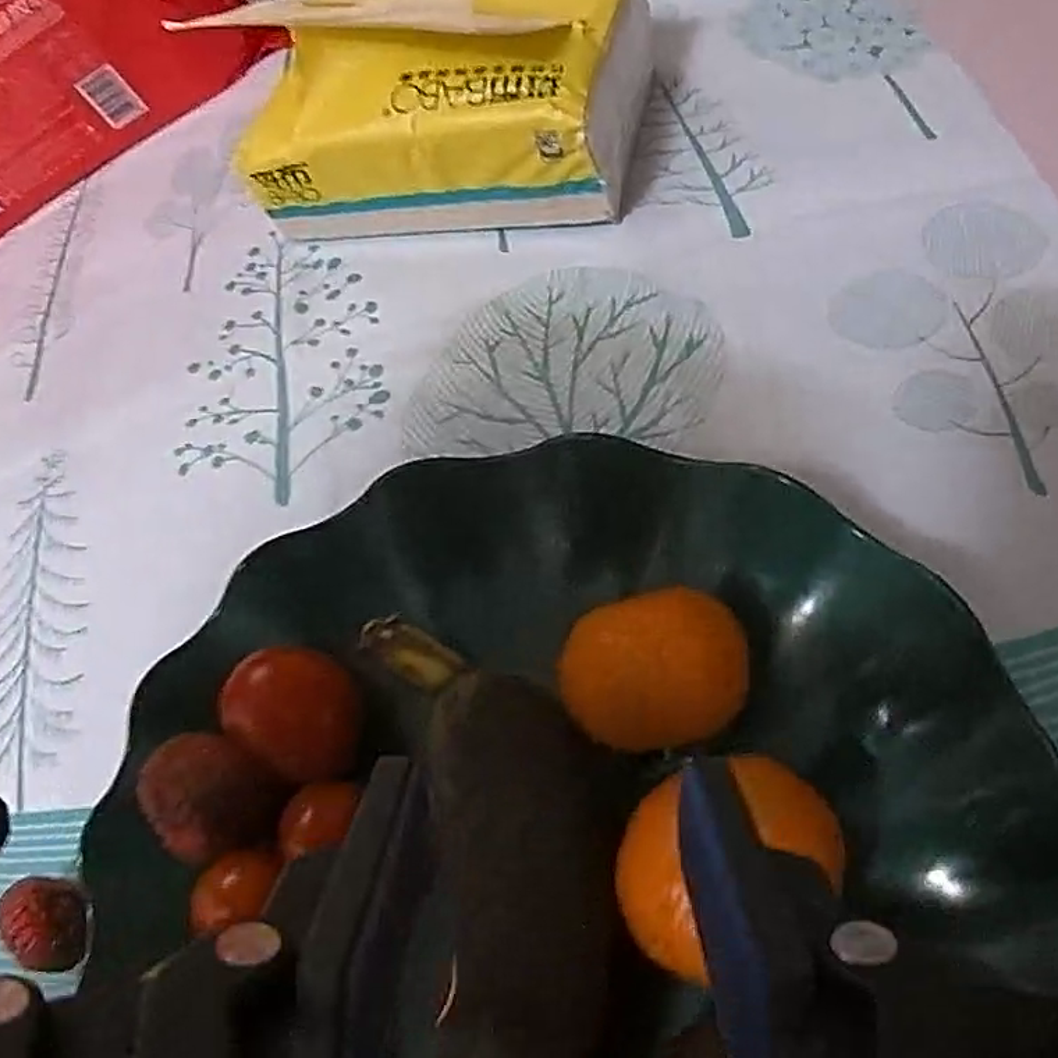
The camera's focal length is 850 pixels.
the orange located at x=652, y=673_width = 0.040 metres
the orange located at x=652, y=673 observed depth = 0.167 metres
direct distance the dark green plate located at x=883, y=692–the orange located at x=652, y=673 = 0.051 metres
